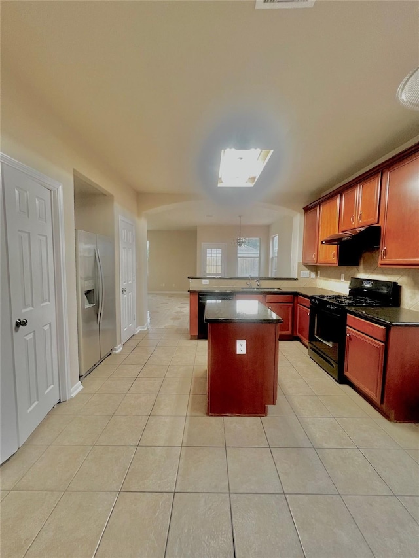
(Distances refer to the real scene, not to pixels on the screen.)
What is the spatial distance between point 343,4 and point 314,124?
974 millimetres

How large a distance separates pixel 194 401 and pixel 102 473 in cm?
91

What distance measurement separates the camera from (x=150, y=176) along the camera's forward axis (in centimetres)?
321

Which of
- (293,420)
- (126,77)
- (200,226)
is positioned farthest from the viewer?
(200,226)

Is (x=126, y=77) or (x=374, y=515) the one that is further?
(x=126, y=77)

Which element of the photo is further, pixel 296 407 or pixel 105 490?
pixel 296 407

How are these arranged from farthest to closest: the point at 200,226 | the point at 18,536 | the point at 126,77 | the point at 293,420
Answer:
the point at 200,226 → the point at 293,420 → the point at 126,77 → the point at 18,536

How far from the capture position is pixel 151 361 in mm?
2963

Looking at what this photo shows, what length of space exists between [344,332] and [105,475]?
2468 mm

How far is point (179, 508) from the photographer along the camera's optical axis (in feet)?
3.85

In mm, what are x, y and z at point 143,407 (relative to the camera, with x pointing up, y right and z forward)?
(-1198, -617, 2002)

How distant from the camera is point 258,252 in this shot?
324 inches

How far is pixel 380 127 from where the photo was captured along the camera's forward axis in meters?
2.05

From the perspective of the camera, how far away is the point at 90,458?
4.83 feet

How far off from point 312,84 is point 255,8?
2.27ft

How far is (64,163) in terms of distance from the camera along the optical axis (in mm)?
2055

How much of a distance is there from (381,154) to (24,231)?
3.72 meters

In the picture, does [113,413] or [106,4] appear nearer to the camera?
[106,4]

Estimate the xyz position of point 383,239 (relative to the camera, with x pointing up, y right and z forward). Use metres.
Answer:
(0.42, 1.85, 2.30)

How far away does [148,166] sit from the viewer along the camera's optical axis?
2.90 meters

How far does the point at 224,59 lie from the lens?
1.37 metres

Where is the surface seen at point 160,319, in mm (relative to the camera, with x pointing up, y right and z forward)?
(-979, -1176, 5195)

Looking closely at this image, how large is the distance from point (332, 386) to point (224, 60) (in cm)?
307
